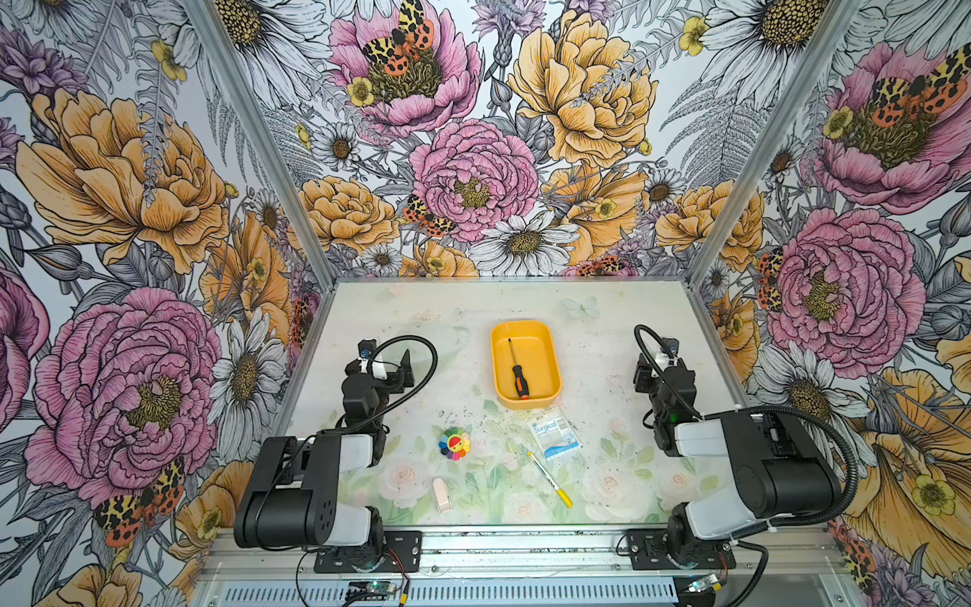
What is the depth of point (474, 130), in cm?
92.0
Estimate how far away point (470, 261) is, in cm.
122.5
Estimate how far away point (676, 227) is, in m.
1.138
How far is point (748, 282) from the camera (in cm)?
102.6
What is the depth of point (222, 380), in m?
0.796
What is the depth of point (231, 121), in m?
0.825
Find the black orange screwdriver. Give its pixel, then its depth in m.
(521, 385), 0.959 m
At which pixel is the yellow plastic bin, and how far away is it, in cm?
(534, 345), 107.6 cm
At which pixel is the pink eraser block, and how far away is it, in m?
(439, 487), 0.805 m
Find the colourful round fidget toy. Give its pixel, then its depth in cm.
(454, 443), 88.1 cm
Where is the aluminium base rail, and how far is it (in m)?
(578, 568), 0.746 m
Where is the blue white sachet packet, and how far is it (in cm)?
(555, 438), 90.5 cm
